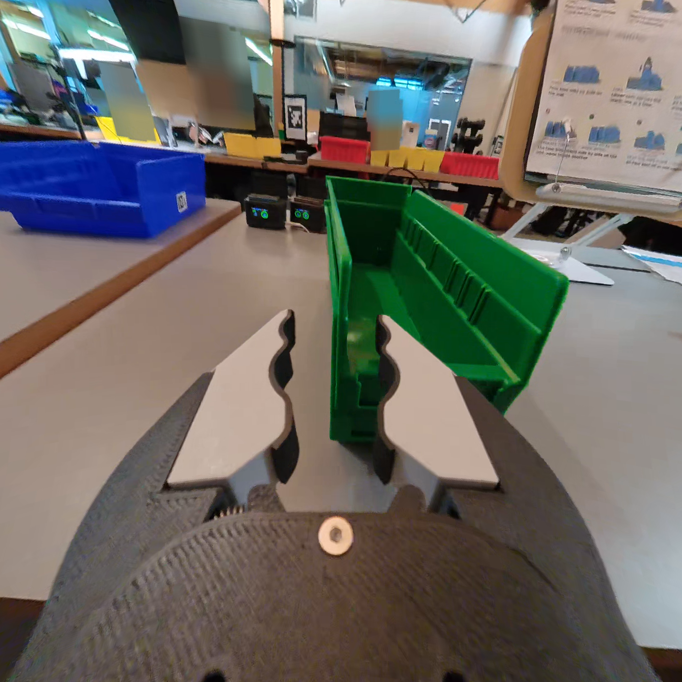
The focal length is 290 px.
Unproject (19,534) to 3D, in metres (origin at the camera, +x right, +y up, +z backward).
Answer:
(-0.153, -0.092, -0.137)

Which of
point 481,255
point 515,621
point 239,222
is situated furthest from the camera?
point 239,222

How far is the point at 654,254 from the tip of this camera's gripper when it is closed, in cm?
104.0

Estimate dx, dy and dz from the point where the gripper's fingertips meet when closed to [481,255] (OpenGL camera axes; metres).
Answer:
(0.094, 0.042, -0.038)

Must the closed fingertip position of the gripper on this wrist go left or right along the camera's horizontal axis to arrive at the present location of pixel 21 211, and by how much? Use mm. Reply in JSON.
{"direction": "left", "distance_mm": 453}

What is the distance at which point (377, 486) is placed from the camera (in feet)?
0.57

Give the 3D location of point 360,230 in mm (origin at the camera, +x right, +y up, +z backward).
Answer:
(25, 142, -370)

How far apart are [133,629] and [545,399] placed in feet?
0.98

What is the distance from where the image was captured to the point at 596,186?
1.408 feet

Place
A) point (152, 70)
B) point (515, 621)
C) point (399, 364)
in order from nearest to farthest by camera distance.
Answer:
point (515, 621)
point (399, 364)
point (152, 70)

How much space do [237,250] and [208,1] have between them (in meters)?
7.37

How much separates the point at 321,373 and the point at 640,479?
240mm

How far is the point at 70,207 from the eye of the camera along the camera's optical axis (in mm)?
404

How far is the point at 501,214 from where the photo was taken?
408.9 centimetres

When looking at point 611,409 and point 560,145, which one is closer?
point 611,409

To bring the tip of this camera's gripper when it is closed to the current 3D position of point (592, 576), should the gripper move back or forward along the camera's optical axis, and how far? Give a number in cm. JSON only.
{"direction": "back", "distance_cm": 10.4}

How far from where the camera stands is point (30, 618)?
12.0 centimetres

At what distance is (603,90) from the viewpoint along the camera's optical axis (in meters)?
0.41

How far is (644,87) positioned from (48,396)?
77.6 cm

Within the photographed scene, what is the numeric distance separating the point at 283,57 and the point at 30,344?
21.333 feet

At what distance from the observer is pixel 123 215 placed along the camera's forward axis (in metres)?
0.41

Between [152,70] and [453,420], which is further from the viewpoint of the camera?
[152,70]

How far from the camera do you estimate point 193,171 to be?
22.24 inches

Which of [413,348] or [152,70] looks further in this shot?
[152,70]

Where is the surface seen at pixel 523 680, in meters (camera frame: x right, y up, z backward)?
(0.023, -0.044, -0.037)

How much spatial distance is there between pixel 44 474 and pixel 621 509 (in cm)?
34.2

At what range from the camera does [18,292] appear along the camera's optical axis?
11.34 inches
